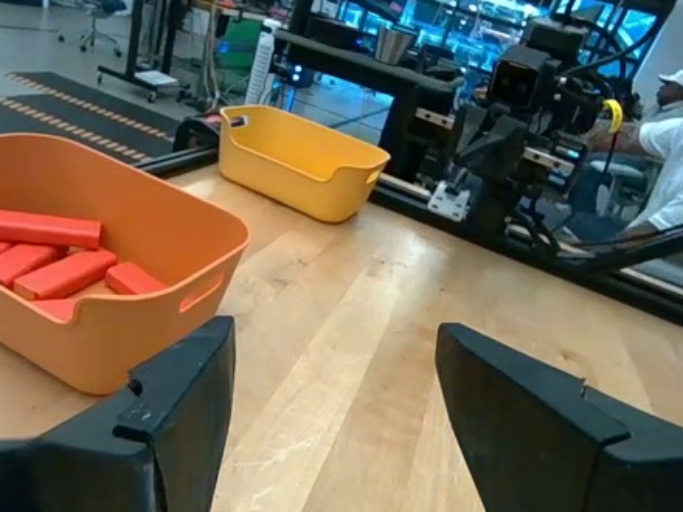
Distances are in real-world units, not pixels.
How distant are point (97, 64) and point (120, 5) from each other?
2.870 feet

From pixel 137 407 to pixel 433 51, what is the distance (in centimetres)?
149.8

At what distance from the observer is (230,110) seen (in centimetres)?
63.1

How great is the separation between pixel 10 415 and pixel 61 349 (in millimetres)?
39

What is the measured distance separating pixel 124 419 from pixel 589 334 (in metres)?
0.571

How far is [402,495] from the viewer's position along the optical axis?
0.910 ft

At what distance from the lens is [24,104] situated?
3008 mm

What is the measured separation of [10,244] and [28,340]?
114 millimetres

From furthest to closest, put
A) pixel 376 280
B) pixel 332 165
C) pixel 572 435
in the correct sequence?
pixel 332 165
pixel 376 280
pixel 572 435

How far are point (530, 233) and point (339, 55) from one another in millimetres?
754

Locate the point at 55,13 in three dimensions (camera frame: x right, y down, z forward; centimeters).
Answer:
(-295.6, -251.4, 493.0)

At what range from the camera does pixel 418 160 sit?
52.28 inches

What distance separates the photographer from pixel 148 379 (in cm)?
7.4

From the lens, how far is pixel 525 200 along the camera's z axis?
27.96 inches

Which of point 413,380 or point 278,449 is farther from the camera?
point 413,380

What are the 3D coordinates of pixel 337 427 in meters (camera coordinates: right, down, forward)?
(-0.003, 0.105, 0.306)

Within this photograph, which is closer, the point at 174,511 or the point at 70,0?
the point at 174,511

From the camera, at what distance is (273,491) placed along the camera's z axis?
0.250m

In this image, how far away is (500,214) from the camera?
69.4 cm

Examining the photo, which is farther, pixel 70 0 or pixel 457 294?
pixel 70 0

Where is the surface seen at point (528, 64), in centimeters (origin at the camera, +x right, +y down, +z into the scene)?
(18.1, -18.7, 51.0)

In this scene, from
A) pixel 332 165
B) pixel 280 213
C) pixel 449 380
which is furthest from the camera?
pixel 332 165

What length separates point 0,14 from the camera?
4.700 metres
